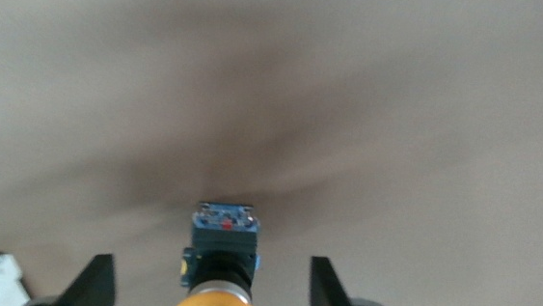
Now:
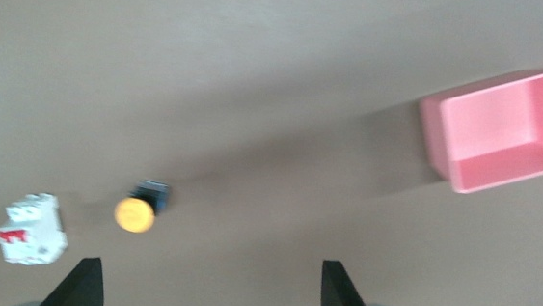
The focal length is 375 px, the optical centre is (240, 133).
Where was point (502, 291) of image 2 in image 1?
out of view
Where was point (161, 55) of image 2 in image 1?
out of view
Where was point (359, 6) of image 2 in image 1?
out of view
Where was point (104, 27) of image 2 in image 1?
out of view
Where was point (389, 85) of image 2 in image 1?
out of view
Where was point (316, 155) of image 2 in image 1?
out of view
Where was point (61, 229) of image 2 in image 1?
out of view
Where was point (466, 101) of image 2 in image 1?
out of view
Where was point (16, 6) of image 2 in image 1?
out of view
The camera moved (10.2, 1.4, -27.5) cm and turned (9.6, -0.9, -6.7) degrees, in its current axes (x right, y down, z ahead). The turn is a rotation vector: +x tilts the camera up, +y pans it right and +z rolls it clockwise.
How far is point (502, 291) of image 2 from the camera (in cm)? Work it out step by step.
Match in image 1: out of view, so can't triangulate
Depth by eye ≈ 50.7 cm
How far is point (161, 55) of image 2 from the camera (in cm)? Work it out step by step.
Match in image 1: out of view, so can't triangulate
Depth by eye ≈ 45.0 cm
